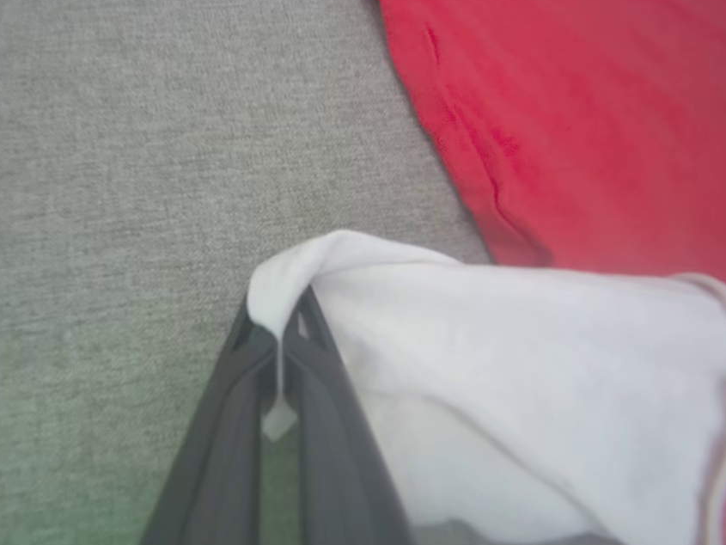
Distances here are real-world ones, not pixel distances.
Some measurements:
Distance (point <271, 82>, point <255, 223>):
5 centimeters
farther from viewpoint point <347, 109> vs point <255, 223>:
point <347, 109>
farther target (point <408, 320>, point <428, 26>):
point <428, 26>
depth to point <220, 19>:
13 centimeters
